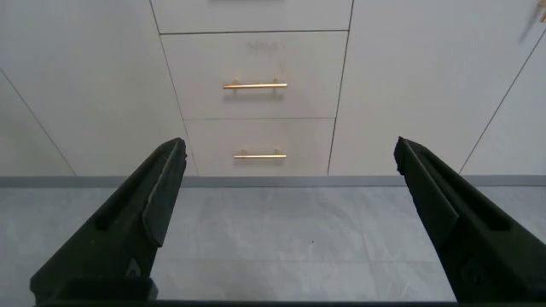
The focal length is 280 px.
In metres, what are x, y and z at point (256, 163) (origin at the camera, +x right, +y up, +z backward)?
(-0.049, -0.033, -0.891)

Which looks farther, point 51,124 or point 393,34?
point 51,124

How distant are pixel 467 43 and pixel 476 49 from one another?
30 millimetres

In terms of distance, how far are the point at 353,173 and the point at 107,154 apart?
2.617 feet

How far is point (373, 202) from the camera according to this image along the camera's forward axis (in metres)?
0.94

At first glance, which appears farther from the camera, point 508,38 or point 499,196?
point 499,196

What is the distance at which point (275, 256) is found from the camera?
2.673 feet

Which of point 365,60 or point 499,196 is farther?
point 499,196

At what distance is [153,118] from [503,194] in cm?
116.7

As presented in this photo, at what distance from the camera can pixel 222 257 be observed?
32.23 inches

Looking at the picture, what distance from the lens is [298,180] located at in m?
1.00

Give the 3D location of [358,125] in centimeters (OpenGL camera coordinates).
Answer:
(24.6, 7.7, -79.0)

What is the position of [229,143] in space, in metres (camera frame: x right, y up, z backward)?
(-0.126, 0.028, -0.833)

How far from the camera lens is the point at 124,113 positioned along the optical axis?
767 millimetres

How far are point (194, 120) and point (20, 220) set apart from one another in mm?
741

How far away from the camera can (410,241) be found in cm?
83.1

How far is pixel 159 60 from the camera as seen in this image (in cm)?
65.1

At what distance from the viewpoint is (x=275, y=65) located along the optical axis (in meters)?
0.67

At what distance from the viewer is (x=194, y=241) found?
0.86 metres

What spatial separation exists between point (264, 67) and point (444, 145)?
1.971 ft

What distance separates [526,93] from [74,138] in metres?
1.27
